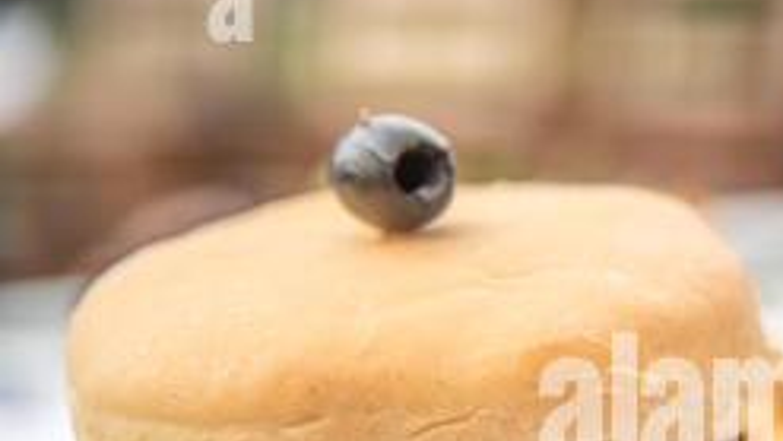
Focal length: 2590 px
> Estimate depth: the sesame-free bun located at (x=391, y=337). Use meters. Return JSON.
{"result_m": 0.393}
